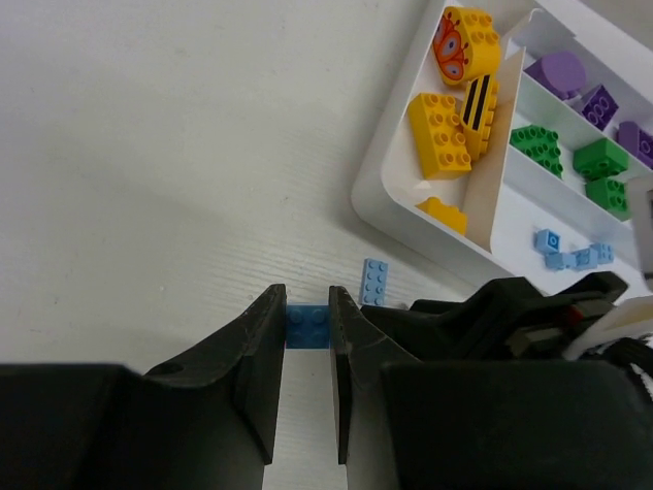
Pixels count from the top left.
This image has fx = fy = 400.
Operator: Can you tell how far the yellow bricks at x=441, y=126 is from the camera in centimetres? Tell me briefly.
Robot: The depth is 30.4 centimeters.
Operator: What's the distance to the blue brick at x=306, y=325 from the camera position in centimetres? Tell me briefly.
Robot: I'd estimate 14.0 centimeters.
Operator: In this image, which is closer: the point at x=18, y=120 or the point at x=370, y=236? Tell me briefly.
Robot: Going with the point at x=18, y=120.
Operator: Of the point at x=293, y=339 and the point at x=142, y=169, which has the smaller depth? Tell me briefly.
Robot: The point at x=293, y=339 is closer.
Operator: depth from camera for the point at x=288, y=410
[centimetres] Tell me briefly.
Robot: Around 23.0 centimeters.
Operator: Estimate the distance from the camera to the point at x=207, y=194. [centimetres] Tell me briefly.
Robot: It's roughly 24.3 centimeters from the lens.
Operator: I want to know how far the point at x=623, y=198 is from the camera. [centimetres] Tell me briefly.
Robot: It's roughly 37.3 centimeters from the lens.
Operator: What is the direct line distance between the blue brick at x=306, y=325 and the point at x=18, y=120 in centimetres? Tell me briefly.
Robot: The distance is about 19.7 centimeters.
